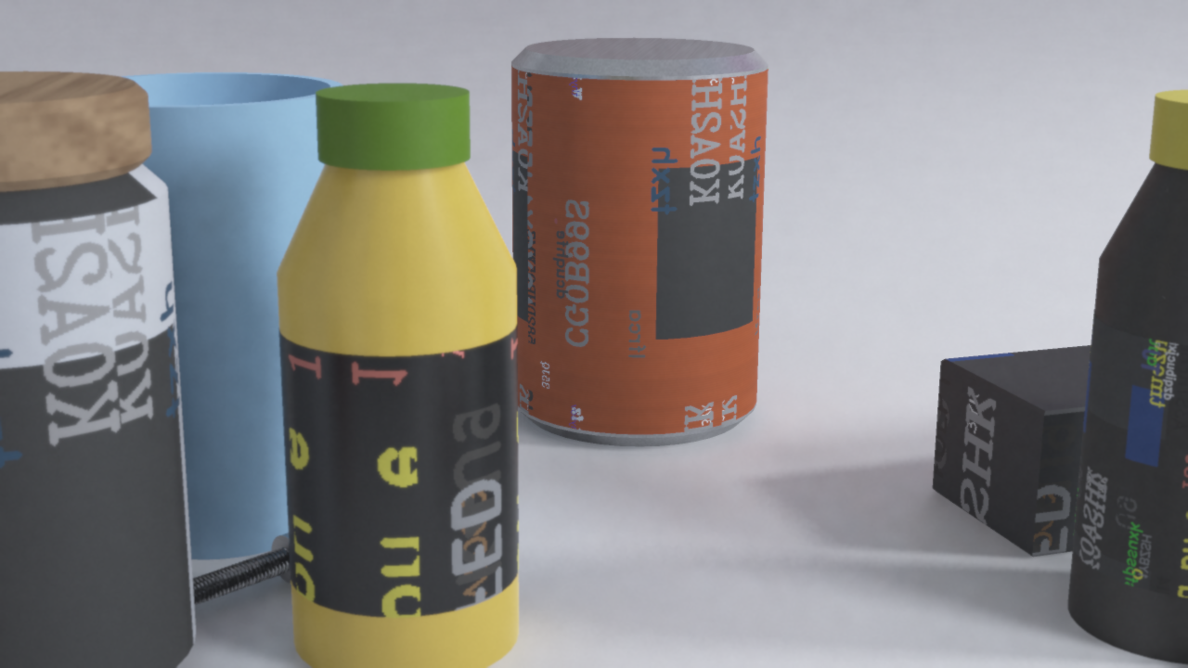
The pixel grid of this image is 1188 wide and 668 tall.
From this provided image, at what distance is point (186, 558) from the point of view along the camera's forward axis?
0.324 m

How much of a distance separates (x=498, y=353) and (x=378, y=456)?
0.101 ft

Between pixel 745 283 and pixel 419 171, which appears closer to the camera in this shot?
pixel 419 171

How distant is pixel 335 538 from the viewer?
1.051 feet

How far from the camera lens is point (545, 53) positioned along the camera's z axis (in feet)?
1.485

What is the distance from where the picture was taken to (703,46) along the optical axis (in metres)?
0.474

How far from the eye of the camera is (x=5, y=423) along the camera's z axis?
28.5 cm

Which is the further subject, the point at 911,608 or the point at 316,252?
the point at 911,608

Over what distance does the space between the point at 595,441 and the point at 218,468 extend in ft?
0.409

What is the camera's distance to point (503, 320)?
1.052ft

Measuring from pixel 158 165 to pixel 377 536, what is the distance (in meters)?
0.099

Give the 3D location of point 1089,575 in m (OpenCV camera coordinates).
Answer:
(0.106, 0.052, 0.349)

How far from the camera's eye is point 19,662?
29.7 centimetres

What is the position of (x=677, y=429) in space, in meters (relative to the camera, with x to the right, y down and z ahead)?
(0.024, 0.027, 0.463)

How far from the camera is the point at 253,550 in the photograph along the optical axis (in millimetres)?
389

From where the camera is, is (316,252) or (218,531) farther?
(218,531)

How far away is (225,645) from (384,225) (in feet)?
0.331
